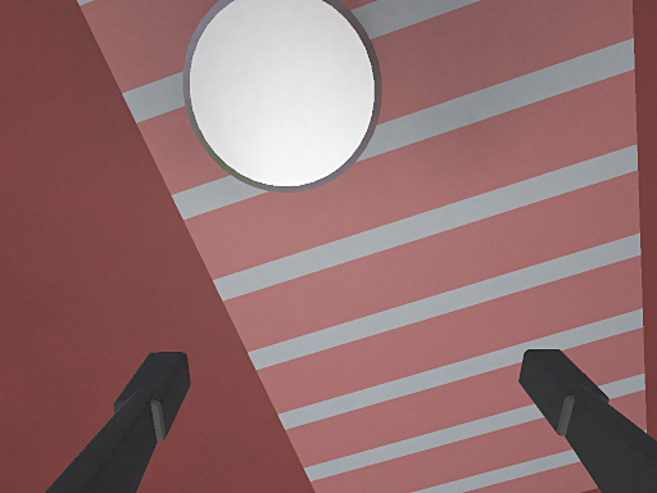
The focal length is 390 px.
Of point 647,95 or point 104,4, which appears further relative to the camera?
point 647,95

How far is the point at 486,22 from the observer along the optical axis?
0.190 metres

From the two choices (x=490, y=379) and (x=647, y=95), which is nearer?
(x=647, y=95)

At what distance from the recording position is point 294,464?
0.291 m

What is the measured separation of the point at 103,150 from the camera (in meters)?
0.205

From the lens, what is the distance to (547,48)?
195mm

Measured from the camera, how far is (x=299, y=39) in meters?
0.158

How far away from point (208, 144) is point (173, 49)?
57mm

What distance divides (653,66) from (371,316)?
0.200 meters

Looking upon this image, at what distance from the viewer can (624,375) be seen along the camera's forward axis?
27.2 cm

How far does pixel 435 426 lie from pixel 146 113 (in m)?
0.270

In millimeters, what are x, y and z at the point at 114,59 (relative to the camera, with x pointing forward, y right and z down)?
(189, -102, -90)

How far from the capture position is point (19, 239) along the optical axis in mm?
221

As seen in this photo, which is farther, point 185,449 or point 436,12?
point 185,449

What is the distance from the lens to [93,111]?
19.8 cm

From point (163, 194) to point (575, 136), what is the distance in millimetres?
225

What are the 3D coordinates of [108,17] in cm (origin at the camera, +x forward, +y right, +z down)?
(18.3, -10.2, -10.6)
